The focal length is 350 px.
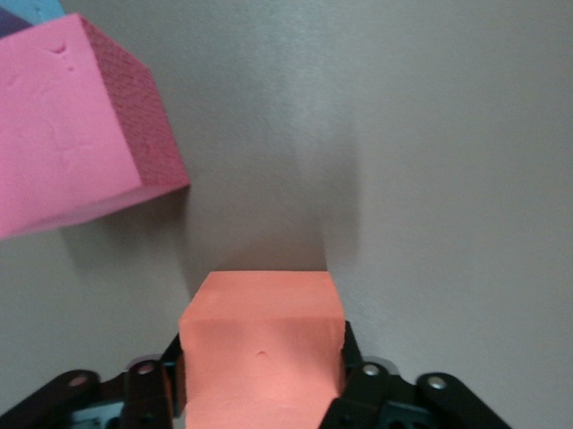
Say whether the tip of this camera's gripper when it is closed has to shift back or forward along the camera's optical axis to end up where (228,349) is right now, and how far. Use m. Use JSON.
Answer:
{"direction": "back", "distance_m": 0.039}

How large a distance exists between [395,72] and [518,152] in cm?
7.7

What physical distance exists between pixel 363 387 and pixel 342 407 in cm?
1.8

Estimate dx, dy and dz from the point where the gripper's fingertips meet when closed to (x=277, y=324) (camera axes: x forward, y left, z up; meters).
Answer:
(-0.039, -0.006, 0.024)

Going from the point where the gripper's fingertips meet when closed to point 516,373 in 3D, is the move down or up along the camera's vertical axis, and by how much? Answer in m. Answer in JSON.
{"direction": "down", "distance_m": 0.026}

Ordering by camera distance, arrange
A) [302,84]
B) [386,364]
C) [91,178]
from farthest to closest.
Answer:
[386,364] > [302,84] > [91,178]

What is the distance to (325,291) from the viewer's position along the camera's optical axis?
0.152 meters

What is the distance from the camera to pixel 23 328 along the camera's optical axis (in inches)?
7.33

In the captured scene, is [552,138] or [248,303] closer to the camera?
[248,303]

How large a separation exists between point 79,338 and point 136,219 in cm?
7.5

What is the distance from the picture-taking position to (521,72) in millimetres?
173

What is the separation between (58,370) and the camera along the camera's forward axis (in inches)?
7.48

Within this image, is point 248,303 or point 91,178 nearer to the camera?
point 91,178

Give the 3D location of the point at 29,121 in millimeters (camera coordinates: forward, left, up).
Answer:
(114, 86, 32)

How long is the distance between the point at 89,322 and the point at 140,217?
0.065m

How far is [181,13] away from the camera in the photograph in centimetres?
16.6

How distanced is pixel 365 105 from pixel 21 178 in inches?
5.80

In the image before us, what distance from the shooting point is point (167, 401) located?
92 millimetres

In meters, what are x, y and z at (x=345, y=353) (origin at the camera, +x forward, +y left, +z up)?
(0.128, -0.021, -0.050)

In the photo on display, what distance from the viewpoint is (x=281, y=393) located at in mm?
128

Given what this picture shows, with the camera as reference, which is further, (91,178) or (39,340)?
(39,340)

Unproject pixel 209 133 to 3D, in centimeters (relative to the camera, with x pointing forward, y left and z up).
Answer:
(17.4, 4.0, 4.3)

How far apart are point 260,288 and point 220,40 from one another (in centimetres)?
12.0

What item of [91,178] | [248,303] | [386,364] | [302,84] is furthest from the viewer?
[386,364]

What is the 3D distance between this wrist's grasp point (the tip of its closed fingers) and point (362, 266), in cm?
6.5

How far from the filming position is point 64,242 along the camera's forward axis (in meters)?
0.180

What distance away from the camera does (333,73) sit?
6.74 inches
